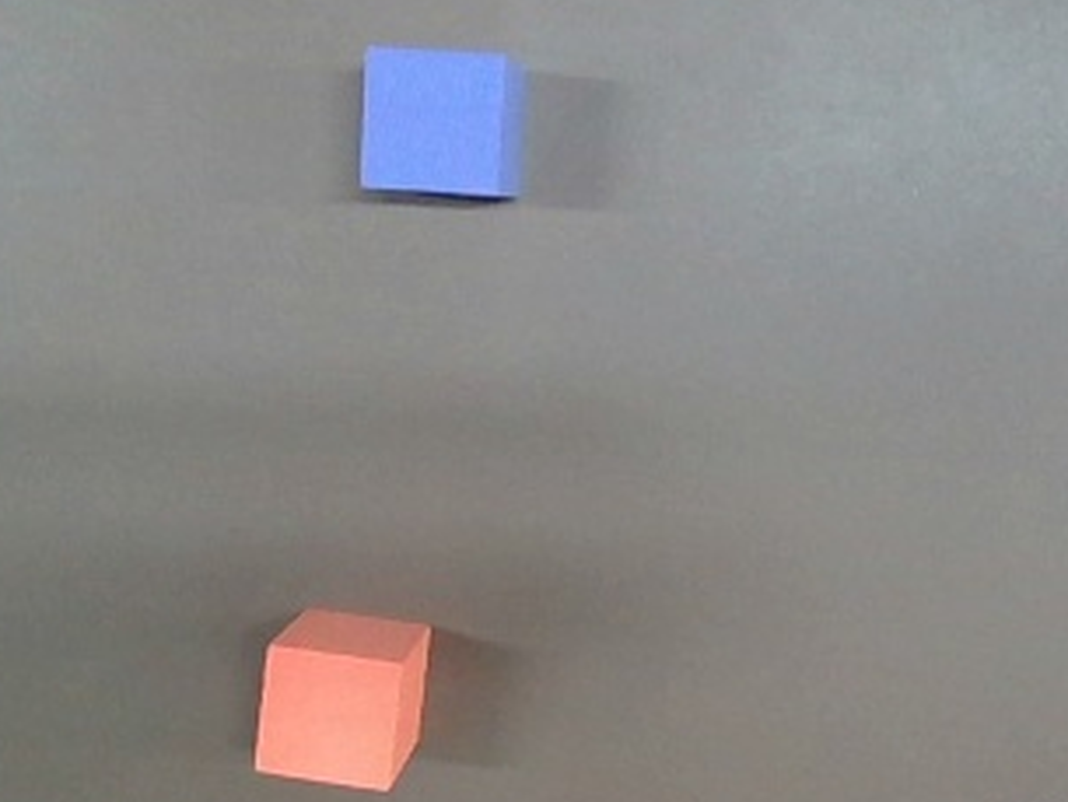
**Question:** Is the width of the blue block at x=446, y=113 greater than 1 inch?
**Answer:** Yes

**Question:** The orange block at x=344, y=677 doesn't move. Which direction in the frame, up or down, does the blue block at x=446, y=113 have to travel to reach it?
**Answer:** down

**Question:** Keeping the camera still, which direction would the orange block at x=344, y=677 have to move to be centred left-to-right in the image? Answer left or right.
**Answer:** right

